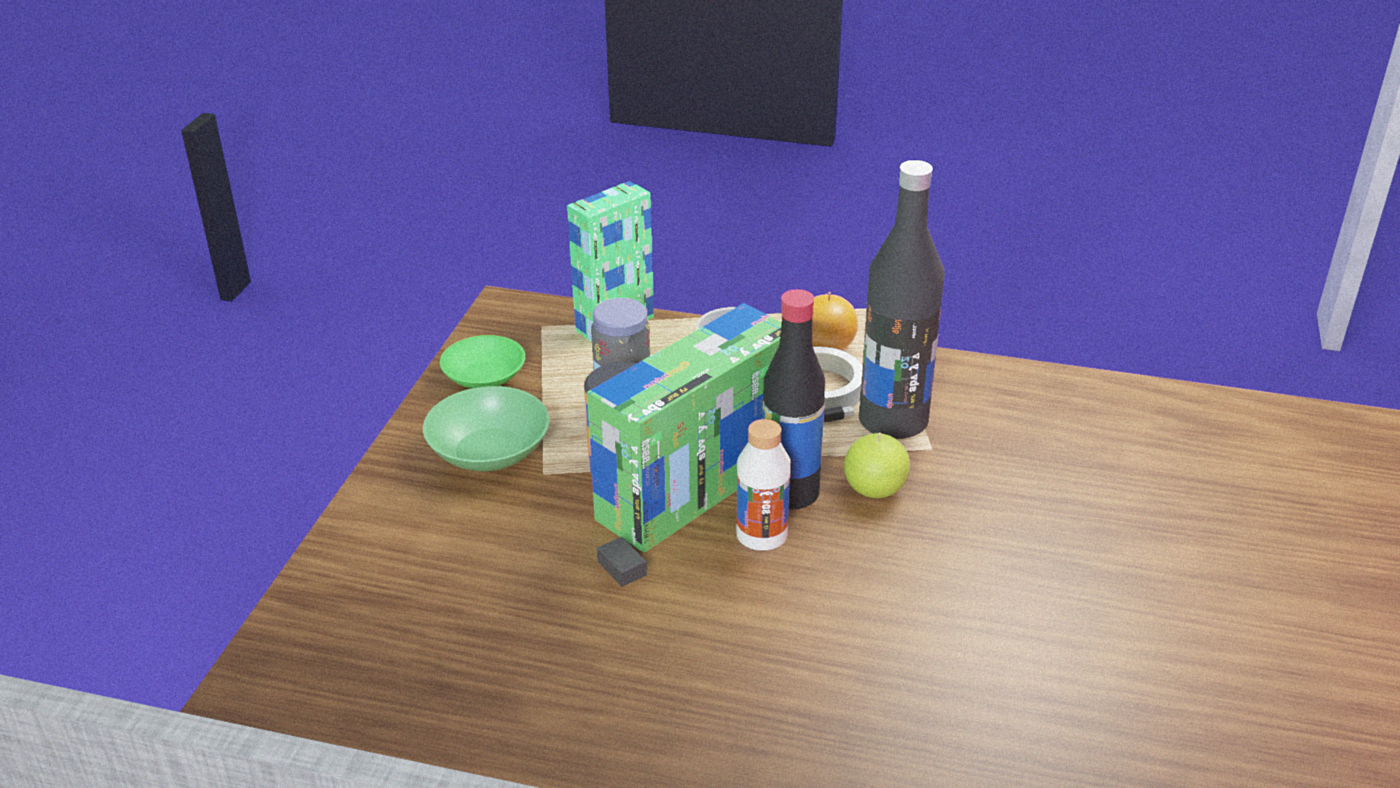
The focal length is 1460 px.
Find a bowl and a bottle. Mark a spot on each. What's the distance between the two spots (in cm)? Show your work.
Bowl: at (486, 427), depth ≈ 157.3 cm
Bottle: at (797, 397), depth ≈ 138.7 cm
Gap in the image plane ≈ 32.3 cm
Depth gap = 157.3 - 138.7 = 18.6 cm
Total distance = √(gap in the image plane² + depth gap²) = √(32.3² + 18.6²) = 37.3 cm
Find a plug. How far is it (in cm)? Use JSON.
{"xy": [837, 413], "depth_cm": 157.8}
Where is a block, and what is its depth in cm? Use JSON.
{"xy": [622, 561], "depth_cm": 137.7}
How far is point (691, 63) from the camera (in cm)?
416.7
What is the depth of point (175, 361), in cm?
334.2
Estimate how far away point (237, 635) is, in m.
1.330
